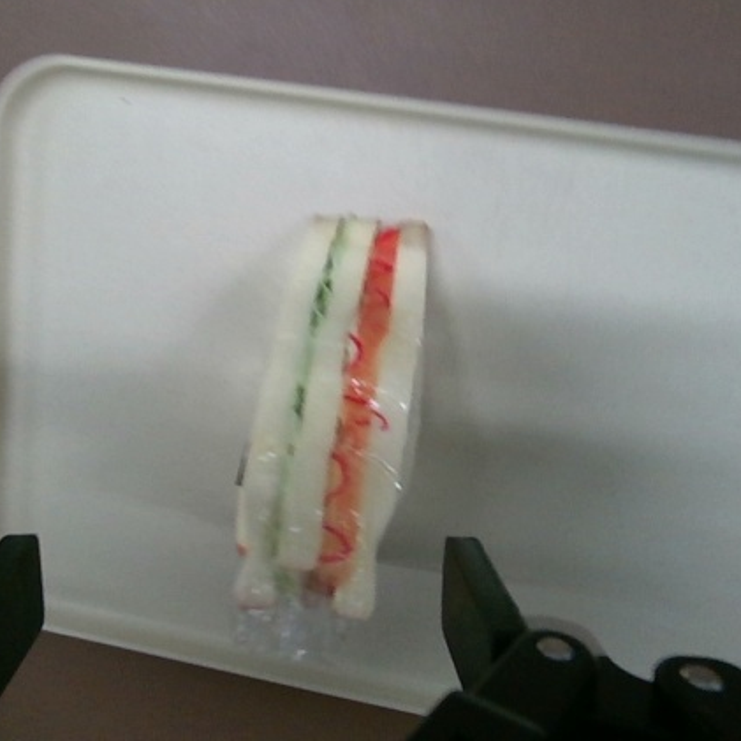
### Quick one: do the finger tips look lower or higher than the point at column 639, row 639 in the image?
In the image, the finger tips appear higher than the point at column 639, row 639.

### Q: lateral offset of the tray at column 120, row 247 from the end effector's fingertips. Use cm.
Looks like 6.3 cm left.

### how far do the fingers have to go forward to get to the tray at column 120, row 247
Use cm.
Around 14.1 cm forward.

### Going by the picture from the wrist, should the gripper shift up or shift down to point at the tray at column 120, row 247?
Up, in its own frame.

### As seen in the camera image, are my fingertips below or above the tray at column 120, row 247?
The fingertips appear below the tray at column 120, row 247 in the camera image.

